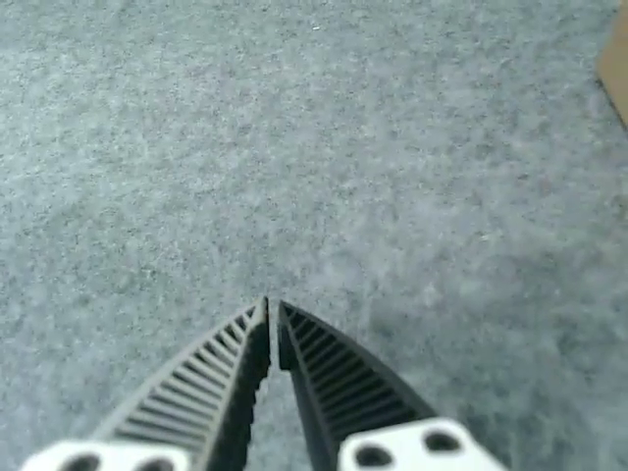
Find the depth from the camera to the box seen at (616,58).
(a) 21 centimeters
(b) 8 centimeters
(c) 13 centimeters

(a) 21 centimeters

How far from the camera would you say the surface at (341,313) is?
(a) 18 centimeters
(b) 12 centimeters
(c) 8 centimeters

(a) 18 centimeters

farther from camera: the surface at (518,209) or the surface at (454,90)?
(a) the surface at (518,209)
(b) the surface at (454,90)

(b) the surface at (454,90)

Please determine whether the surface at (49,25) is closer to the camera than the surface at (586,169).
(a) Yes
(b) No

(b) No

